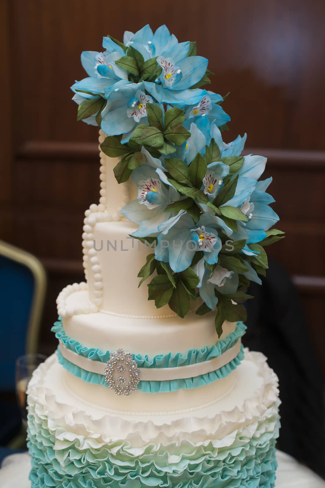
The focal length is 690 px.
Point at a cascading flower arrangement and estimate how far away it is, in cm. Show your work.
Pixel: (179, 172)
Edges: (125, 33), (240, 318)
Size in the image = sqrt((240 - 125)^2 + (318 - 33)^2) = 307 px
Real size ≈ 36.3 cm
Distance from the camera = focal length * real size / size in the image = 690 * 36.3 / 307 = 81.6 cm
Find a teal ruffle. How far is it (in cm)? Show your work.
Pixel: (157, 358)
Edges: (56, 336), (232, 346)
Size in the image = sqrt((232 - 56)^2 + (346 - 336)^2) = 176 px
Real size ≈ 21.6 cm
Distance from the camera = focal length * real size / size in the image = 690 * 21.6 / 176 = 84.7 cm
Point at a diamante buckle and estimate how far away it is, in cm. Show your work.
Pixel: (122, 373)
Edges: (118, 349), (126, 396)
Size in the image = sqrt((126 - 118)^2 + (396 - 349)^2) = 48 px
Real size ≈ 5.6 cm
Distance from the camera = focal length * real size / size in the image = 690 * 5.6 / 48 = 80.5 cm
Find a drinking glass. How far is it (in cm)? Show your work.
Pixel: (25, 378)
Edges: (23, 422), (30, 354)
Size in the image = sqrt((30 - 23)^2 + (422 - 354)^2) = 68 px
Real size ≈ 11.6 cm
Distance from the camera = focal length * real size / size in the image = 690 * 11.6 / 68 = 117.7 cm
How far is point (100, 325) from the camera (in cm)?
85.0
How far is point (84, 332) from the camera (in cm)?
86.2
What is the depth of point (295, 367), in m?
1.411
